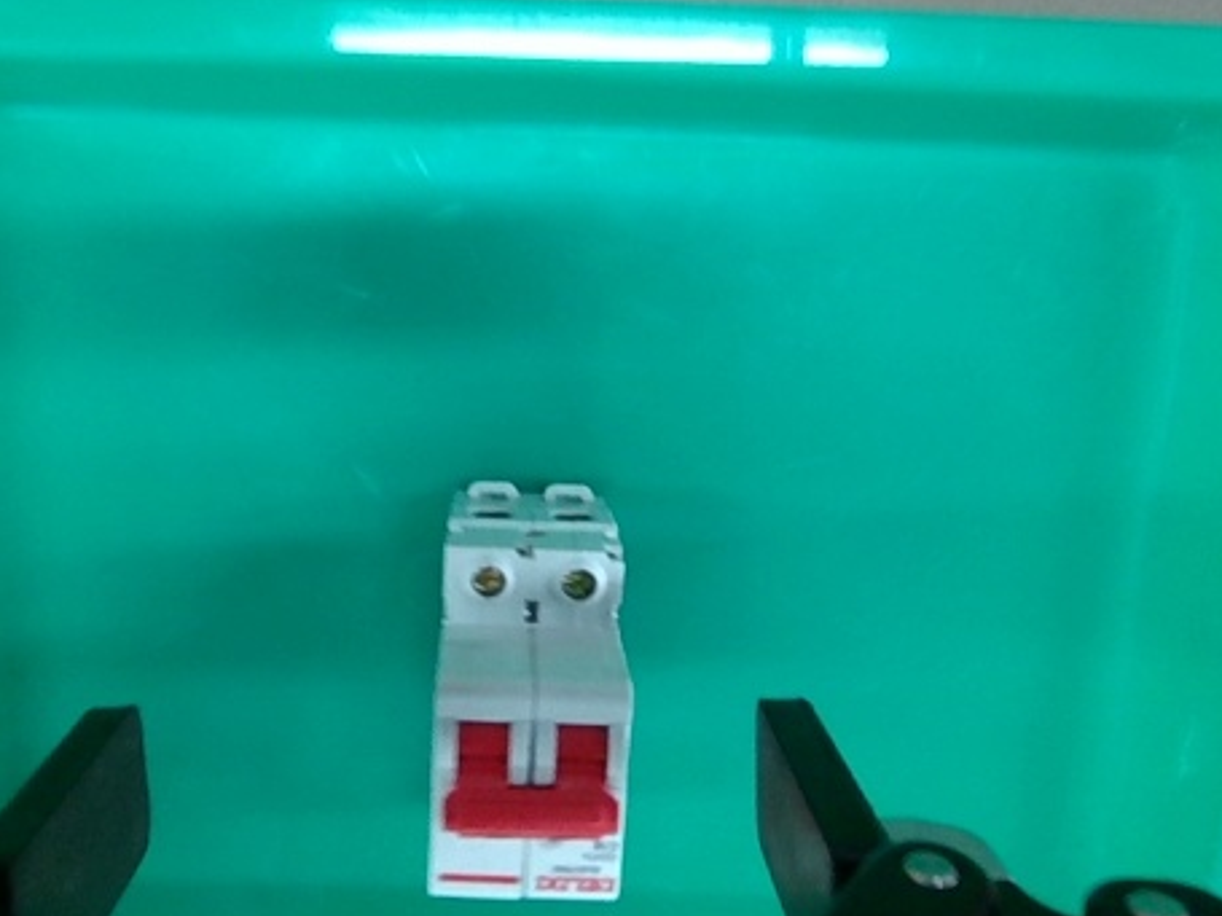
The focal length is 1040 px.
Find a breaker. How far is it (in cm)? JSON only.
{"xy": [535, 699], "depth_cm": 18.7}
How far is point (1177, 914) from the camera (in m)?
0.093
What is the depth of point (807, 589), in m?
0.251
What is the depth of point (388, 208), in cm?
23.3
